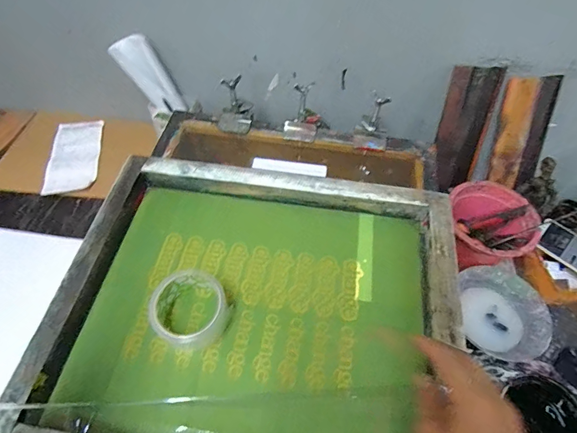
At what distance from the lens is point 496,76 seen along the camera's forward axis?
643mm

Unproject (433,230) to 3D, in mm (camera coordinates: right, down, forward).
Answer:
(210, 20, 529)

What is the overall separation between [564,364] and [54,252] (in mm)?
977

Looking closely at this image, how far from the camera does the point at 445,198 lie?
55.5 cm

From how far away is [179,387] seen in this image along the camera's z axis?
0.444 metres

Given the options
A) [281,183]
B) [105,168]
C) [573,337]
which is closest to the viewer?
[281,183]

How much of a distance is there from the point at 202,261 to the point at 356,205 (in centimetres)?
24.9

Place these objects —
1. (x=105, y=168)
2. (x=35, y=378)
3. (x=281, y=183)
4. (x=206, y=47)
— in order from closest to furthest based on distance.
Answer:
(x=35, y=378) → (x=281, y=183) → (x=206, y=47) → (x=105, y=168)

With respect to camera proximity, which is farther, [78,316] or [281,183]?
[281,183]

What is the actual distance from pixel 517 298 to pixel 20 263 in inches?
37.11

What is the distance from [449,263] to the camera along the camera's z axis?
0.497 metres

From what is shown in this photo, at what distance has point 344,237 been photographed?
0.563m

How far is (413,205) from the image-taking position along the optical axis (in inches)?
21.86

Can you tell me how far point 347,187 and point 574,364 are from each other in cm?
48.1

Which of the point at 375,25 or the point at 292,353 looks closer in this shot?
the point at 292,353

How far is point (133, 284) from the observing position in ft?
1.700

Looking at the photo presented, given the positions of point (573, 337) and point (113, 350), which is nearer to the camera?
point (113, 350)

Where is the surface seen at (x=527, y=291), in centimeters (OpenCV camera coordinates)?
(40.7, 12.8, 62.1)

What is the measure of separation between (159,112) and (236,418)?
640 mm

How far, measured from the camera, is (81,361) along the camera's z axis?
1.509 feet

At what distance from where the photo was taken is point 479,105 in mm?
669

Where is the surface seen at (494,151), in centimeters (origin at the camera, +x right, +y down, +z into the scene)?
(39.4, -12.4, 70.0)

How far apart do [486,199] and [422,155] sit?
14.5 cm
